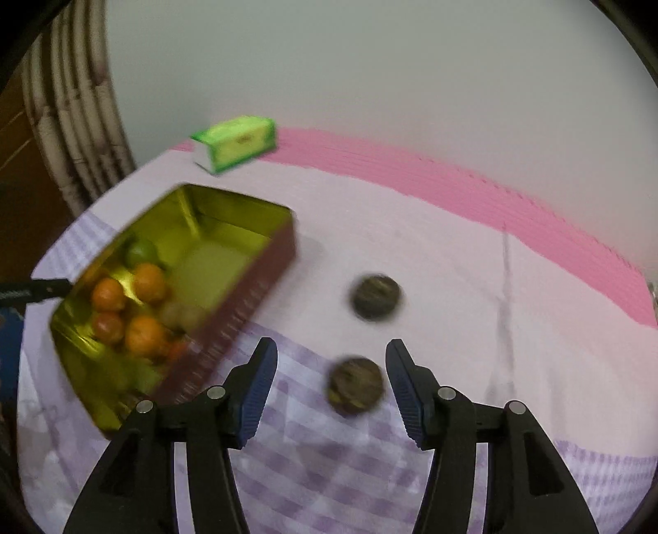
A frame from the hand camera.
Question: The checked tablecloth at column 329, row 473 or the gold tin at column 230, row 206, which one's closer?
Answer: The checked tablecloth

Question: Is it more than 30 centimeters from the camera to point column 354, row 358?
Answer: No

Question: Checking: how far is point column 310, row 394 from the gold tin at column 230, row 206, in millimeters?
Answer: Roughly 204 millimeters

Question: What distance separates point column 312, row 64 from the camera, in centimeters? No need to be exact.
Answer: Roughly 36 centimeters

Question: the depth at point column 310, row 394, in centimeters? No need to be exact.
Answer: Roughly 16 centimeters

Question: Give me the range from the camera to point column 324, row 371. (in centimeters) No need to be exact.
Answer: Roughly 18 centimeters

